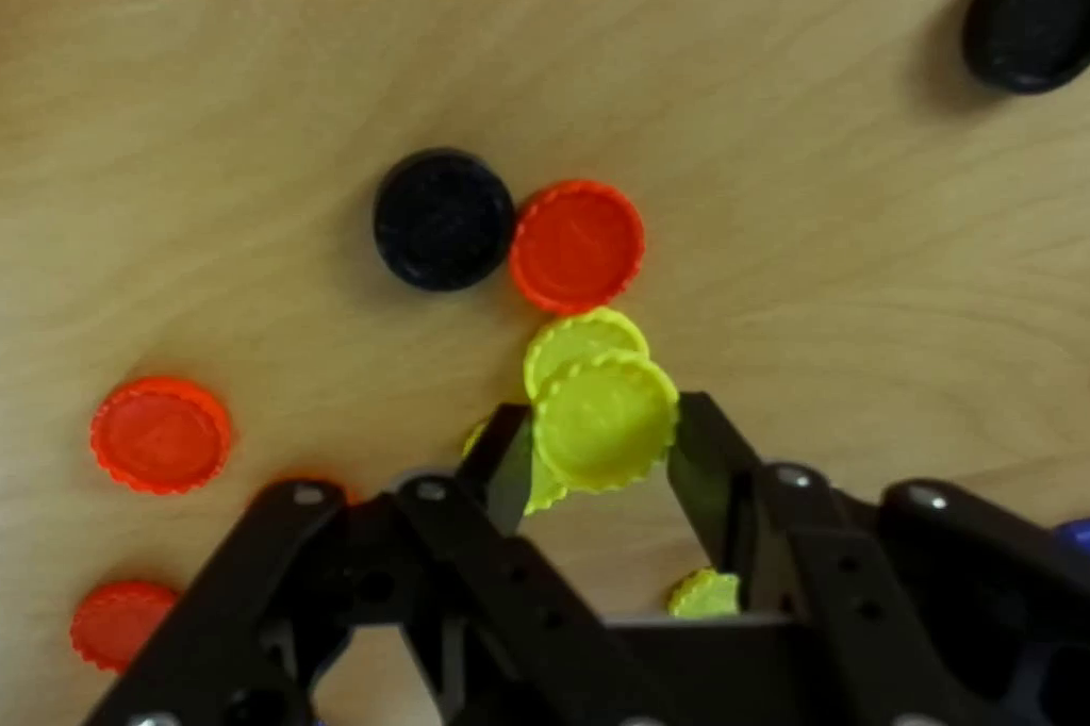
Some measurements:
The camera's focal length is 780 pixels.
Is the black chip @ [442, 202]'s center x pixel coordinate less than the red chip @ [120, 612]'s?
no
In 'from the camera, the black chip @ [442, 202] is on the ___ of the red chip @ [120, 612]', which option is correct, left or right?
right
